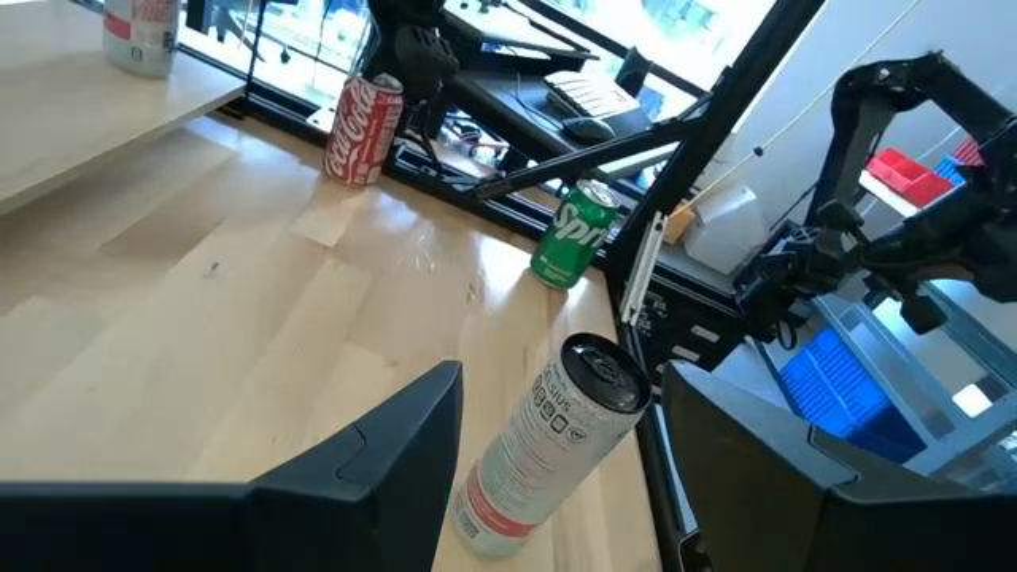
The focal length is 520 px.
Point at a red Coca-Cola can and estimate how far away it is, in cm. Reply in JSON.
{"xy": [369, 110], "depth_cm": 55.2}
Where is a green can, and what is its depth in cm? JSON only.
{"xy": [574, 237], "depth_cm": 58.5}
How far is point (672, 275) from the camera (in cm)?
77.9
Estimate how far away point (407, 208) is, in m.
0.620
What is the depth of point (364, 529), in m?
0.055
